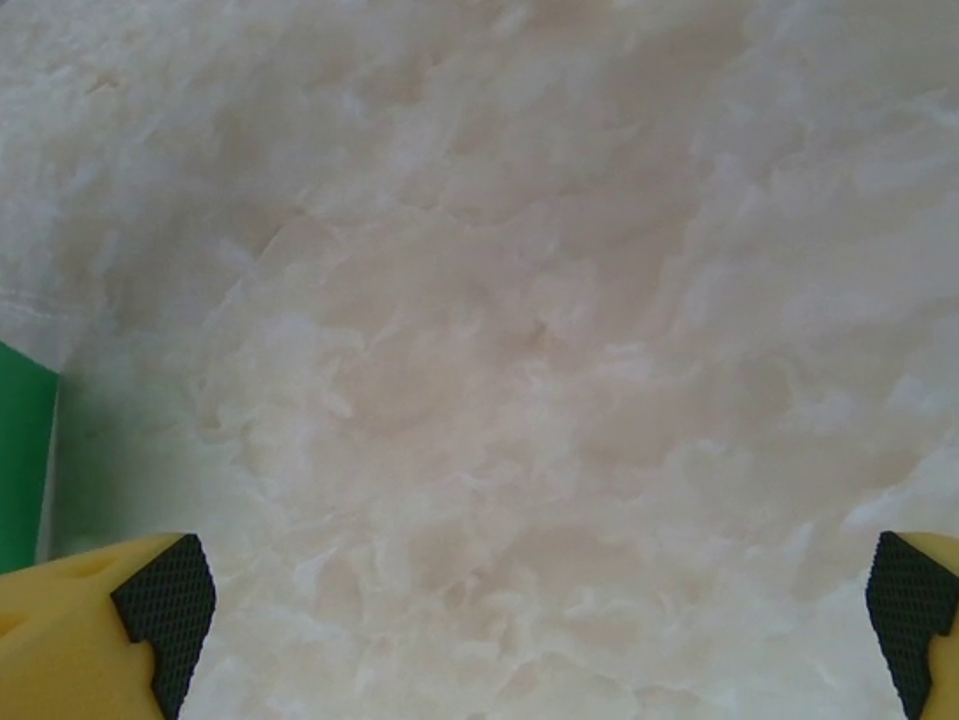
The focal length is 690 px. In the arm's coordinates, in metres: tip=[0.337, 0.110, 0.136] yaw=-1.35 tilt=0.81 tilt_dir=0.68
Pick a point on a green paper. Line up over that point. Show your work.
Green paper: at (18, 391)
Spot straight below the gripper: (719, 523)
Offset right in the picture ≈ -0.316 m
Offset up in the picture ≈ 0.053 m
Picture right, in the arm's axes = (cos(yaw), sin(yaw)) = (cos(-1.35), sin(-1.35)) = (0.219, -0.976)
Picture up, in the arm's axes = (-sin(yaw), cos(yaw)) = (0.976, 0.219)
Move = offset right × picture right + offset up × picture up = -0.316 × (0.219, -0.976) + 0.053 × (0.976, 0.219) = (-0.017, 0.320) m
New position = tip + move = (0.337, 0.110) + (-0.017, 0.320) = (0.320, 0.430) m
Distance to move = √((-0.017)² + 0.320²) = 0.320 m
Lined up before the move (within 0.02 m)? 0.320 ≥ 0.02, so no
